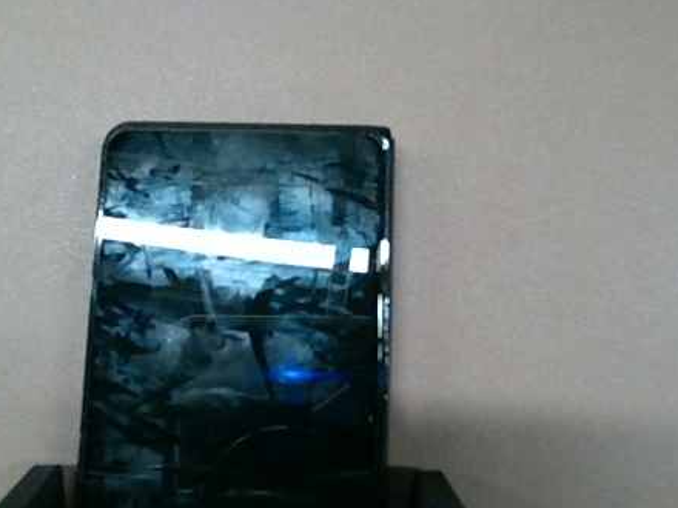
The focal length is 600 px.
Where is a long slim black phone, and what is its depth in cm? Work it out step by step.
Pixel: (228, 504)
Edges: (87, 377), (386, 383)
Size in pixels = √((386 − 87)² + (383 − 377)²) = 299 px
Real size ≈ 7.1 cm
Depth = focal length × real size / size in pixels = 600 × 7.1 / 299 = 14.2 cm
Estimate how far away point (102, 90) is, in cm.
16.2
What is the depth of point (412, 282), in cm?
15.3
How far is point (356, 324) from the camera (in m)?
0.141
